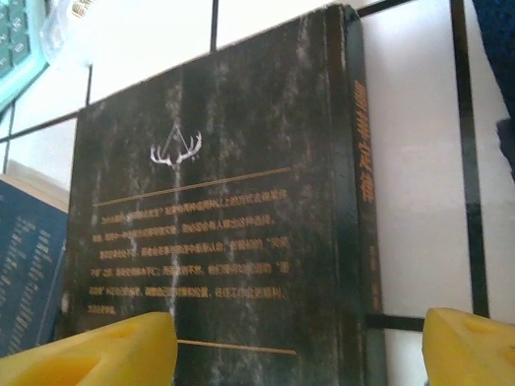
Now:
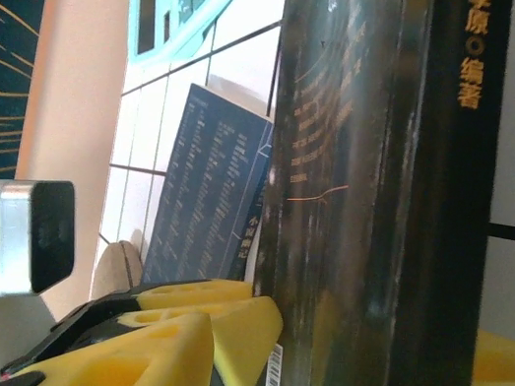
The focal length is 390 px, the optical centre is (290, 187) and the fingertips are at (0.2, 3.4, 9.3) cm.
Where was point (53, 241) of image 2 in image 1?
out of view
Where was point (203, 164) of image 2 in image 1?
out of view
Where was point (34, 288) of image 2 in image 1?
out of view
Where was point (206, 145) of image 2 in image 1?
[2, 243]
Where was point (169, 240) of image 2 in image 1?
out of view
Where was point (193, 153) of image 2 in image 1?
out of view
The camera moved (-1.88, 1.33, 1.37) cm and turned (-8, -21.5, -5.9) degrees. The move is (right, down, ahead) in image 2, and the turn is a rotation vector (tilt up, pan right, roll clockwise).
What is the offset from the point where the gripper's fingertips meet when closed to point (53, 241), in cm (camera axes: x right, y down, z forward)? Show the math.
Same point in image 1: out of view, so can't triangulate
Estimated depth: about 15.9 cm
Right of the camera = (x - centre x) * depth / focal length = (53 - 290) * 15.9 / 390 = -9.7 cm
Down from the camera = (y - centre y) * depth / focal length = (241 - 187) * 15.9 / 390 = 2.2 cm
From the fingertips = (right, down, depth) - fingertips = (-9.7, 2.2, 15.9) - (0.2, 3.4, 9.3) = (-9.9, -1.2, 6.6) cm
Would the fingertips close on that exact spot? no
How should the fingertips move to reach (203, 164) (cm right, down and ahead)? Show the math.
Same point in image 1: out of view, so can't triangulate
Estimated depth: about 26.2 cm
Right of the camera = (x - centre x) * depth / focal length = (203 - 290) * 26.2 / 390 = -5.8 cm
Down from the camera = (y - centre y) * depth / focal length = (164 - 187) * 26.2 / 390 = -1.5 cm
From the fingertips = (right, down, depth) - fingertips = (-5.8, -1.5, 26.2) - (0.2, 3.4, 9.3) = (-6.0, -4.9, 16.9) cm
Would the fingertips close on that exact spot? no
